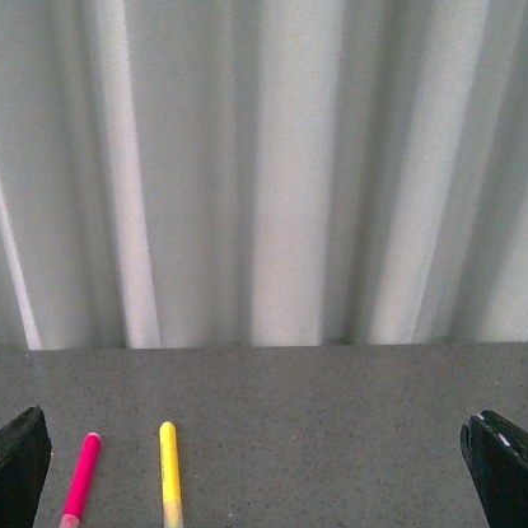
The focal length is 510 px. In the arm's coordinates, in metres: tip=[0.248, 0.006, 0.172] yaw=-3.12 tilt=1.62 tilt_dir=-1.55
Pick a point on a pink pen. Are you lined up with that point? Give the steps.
Pink pen: pixel (76, 494)
Going straight down, the gripper lands: below the image
Error right in the image ≈ -0.130 m
Error up in the image ≈ 0.237 m
Image right, in the arm's axes = (cos(yaw), sin(yaw)) = (cos(-3.12), sin(-3.12)) = (-1.000, -0.022)
Image up, in the arm's axes = (-sin(yaw), cos(yaw)) = (0.022, -1.000)
Move = error right × image right + error up × image up = -0.130 × (-1.000, -0.022) + 0.237 × (0.022, -1.000) = (0.135, -0.234) m
Target = tip + move = (0.248, 0.006) + (0.135, -0.234) = (0.383, -0.228) m
Distance to move = √(0.135² + (-0.234)²) = 0.270 m
Lined up (within 0.02 m)? 0.270 ≥ 0.02, so no
